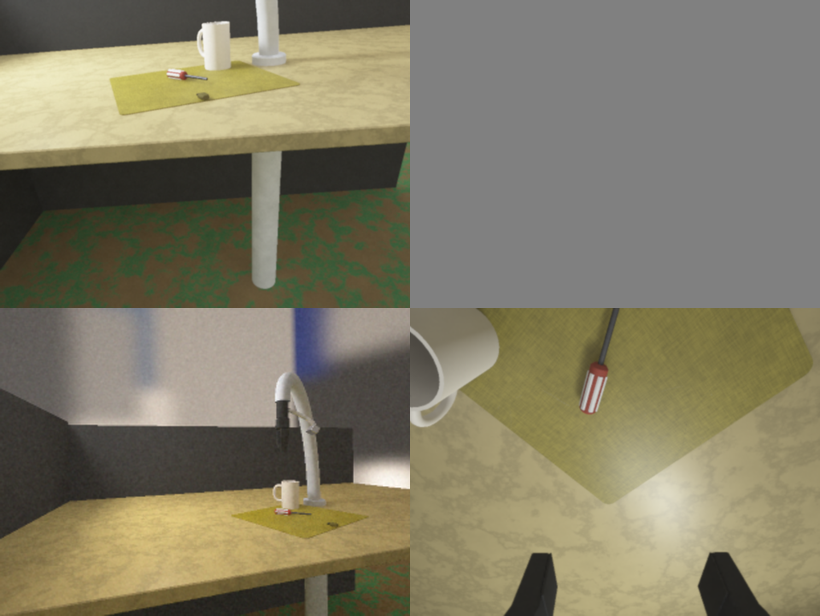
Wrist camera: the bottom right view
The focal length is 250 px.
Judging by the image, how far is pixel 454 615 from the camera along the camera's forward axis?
1.996 ft

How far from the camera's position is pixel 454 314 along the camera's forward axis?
207mm

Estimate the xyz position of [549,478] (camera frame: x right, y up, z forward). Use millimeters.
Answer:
(-97, -25, 369)

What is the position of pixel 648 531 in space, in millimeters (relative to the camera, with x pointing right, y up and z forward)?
(57, -120, 437)

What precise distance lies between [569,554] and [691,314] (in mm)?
420

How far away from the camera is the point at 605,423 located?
31.7 centimetres

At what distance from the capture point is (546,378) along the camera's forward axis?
28.5cm

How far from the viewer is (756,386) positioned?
11.60 inches

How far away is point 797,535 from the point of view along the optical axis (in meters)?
0.444

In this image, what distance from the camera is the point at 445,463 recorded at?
0.351 m

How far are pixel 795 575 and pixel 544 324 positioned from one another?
2.029 ft

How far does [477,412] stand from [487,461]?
7.4 cm

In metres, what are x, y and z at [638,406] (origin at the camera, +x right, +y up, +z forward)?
(0.028, 0.066, 0.306)

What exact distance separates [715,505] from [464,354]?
1.240 feet

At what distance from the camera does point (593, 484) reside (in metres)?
0.374

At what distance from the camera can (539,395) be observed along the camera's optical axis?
0.296 meters
